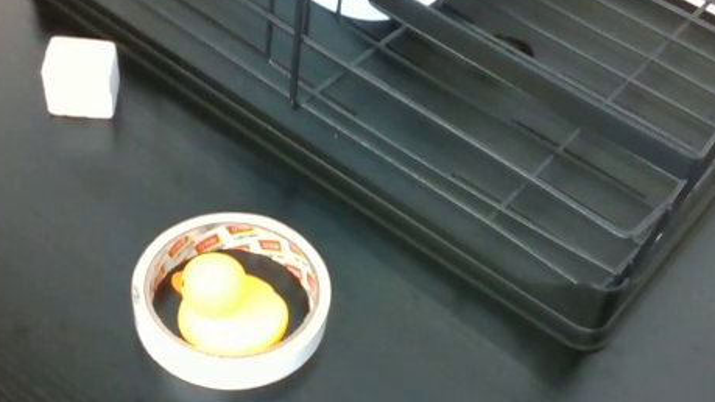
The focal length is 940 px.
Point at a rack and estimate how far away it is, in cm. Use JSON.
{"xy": [542, 125], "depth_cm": 57.0}
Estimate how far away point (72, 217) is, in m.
0.488
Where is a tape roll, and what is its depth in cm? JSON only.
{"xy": [245, 231], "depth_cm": 48.3}
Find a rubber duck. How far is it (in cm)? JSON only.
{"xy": [231, 315], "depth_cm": 43.3}
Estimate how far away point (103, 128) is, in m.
0.531
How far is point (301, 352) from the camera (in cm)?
44.3
